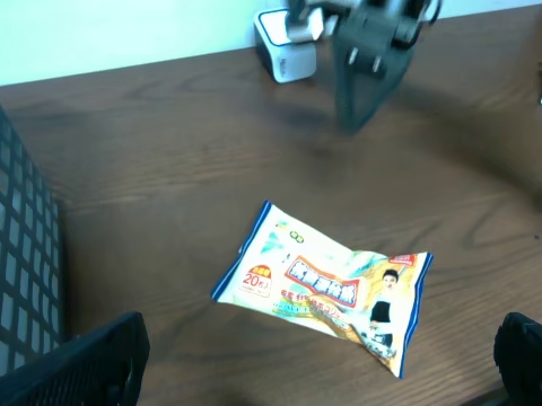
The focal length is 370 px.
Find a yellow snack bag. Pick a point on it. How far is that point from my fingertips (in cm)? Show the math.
Where the fingertips would meet: pixel (316, 332), depth ≈ 9.5 cm
Yellow snack bag: pixel (342, 291), depth ≈ 41.4 cm
Ahead = object depth − fingertip depth = 41.4 − 9.5 = 31.9 cm
Right of the fingertips ≈ 2.7 cm
Down from the fingertips ≈ 6.6 cm
Total distance = √(ahead² + right² + down²) = √(31.9² + 2.7² + 6.6²) = 32.7 cm
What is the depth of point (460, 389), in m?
0.37
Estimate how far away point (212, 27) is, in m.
0.70
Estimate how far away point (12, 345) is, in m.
0.26
